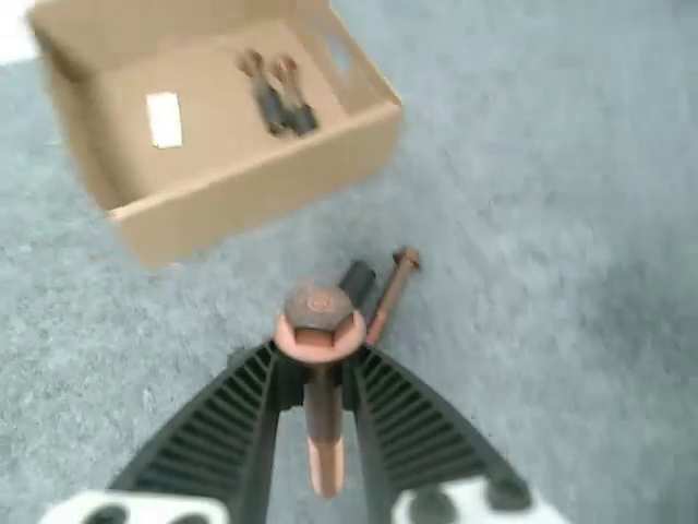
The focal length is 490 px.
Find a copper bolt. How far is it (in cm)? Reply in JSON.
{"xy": [319, 317], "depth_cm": 10.3}
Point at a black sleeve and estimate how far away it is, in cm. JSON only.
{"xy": [354, 280], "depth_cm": 31.4}
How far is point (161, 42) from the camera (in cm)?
39.2
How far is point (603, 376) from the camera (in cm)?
31.7
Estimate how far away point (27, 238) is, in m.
0.33
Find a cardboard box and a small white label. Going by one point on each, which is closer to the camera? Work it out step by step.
Cardboard box: at (252, 197), depth ≈ 30.8 cm
Small white label: at (165, 119), depth ≈ 37.2 cm
Comparison: 30.8 < 37.2
Closer to the camera: cardboard box
